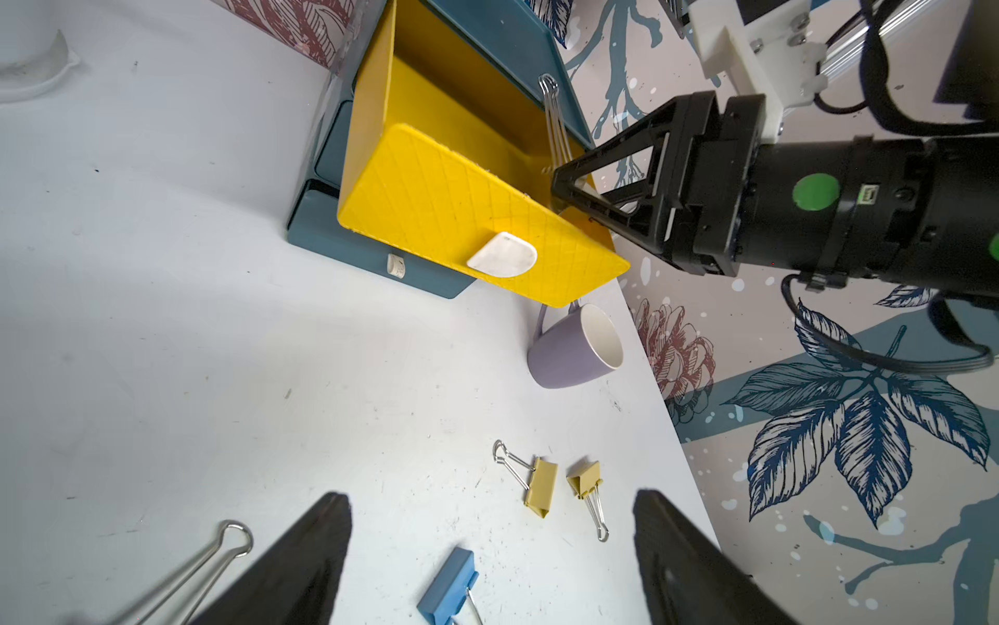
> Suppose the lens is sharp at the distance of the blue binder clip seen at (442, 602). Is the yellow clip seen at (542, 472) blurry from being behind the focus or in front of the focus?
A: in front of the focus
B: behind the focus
B
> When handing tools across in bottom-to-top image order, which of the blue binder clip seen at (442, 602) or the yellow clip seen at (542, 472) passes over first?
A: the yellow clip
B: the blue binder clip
B
